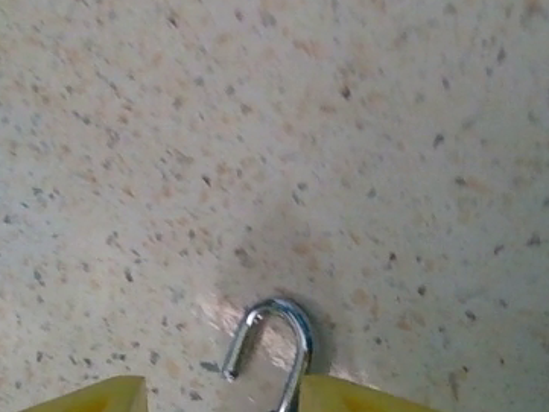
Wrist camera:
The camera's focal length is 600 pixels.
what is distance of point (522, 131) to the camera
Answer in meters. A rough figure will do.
0.11 m
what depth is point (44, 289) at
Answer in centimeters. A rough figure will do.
18 cm
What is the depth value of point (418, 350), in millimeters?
121 mm
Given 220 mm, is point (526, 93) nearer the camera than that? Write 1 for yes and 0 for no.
1
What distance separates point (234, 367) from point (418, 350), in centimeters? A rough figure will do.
4 cm
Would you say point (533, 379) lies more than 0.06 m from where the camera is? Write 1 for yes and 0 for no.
1
